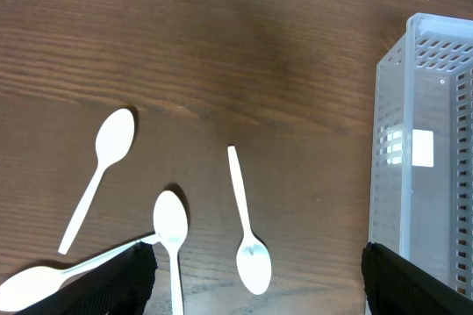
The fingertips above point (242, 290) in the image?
yes

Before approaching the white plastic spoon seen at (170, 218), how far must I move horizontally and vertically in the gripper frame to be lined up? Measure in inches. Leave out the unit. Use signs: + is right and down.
(-3.6, 4.9)

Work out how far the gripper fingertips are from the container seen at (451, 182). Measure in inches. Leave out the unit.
13.9

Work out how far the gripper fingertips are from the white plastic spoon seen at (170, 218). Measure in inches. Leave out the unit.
9.3

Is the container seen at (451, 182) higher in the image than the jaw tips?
yes

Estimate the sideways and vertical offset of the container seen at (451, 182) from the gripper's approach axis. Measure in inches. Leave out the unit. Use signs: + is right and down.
(9.6, 4.3)

